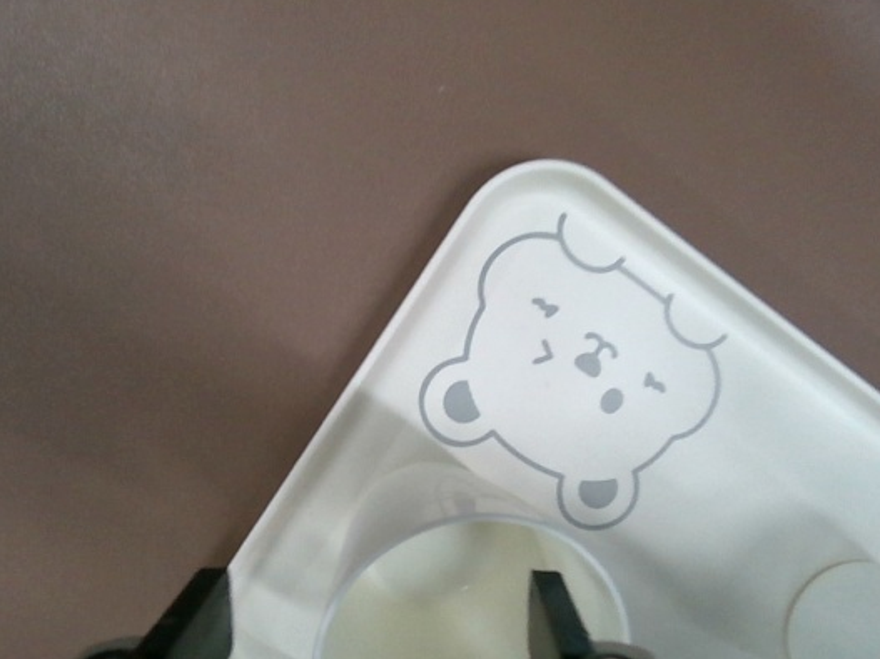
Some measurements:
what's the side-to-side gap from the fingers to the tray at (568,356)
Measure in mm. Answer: Right 64 mm
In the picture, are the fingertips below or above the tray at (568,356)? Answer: Below
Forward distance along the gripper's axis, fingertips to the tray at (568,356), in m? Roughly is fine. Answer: Approximately 0.07 m
